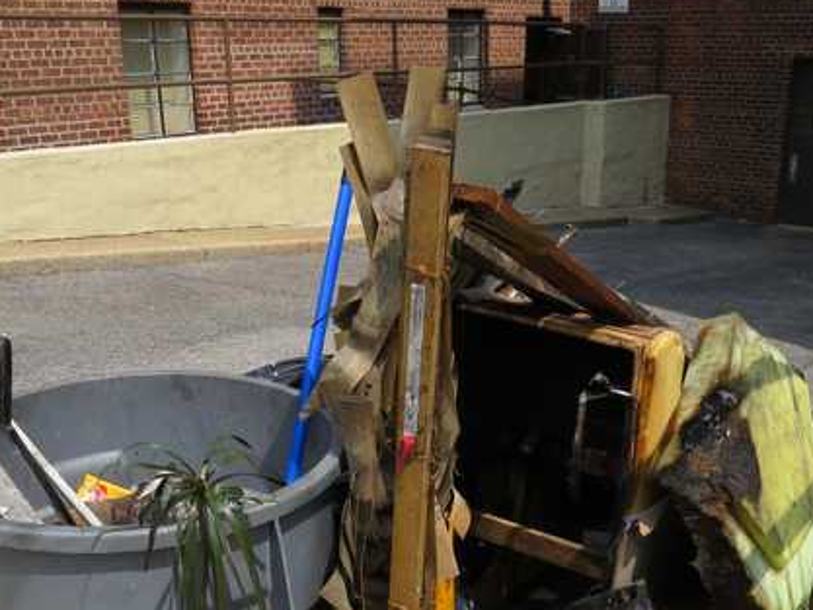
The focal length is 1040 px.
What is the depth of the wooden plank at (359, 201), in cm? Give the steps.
Edge pixels: (343, 143), (375, 239)
Actual size ≈ 20.4 cm
Size in pixels = √((375 - 343)² + (239 - 143)²) = 101 px
Distance from the camera = focal length · actual size / size in pixels = 1040 · 20.4 / 101 = 210.1 cm
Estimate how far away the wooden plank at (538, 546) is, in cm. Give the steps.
Edge pixels: (473, 522), (607, 569)
Actual size ≈ 35.9 cm
Size in pixels = √((607 - 473)² + (569 - 522)²) = 142 px
Distance from the camera = focal length · actual size / size in pixels = 1040 · 35.9 / 142 = 262.9 cm
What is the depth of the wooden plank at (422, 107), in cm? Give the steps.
Edge pixels: (424, 66), (409, 149)
Actual size ≈ 16.1 cm
Size in pixels = √((424 - 409)² + (149 - 66)²) = 84 px
Distance from the camera = focal length · actual size / size in pixels = 1040 · 16.1 / 84 = 199.3 cm
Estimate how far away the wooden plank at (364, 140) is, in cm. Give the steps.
Edge pixels: (351, 75), (388, 186)
Actual size ≈ 23.0 cm
Size in pixels = √((388 - 351)² + (186 - 75)²) = 117 px
Distance from the camera = focal length · actual size / size in pixels = 1040 · 23.0 / 117 = 204.4 cm
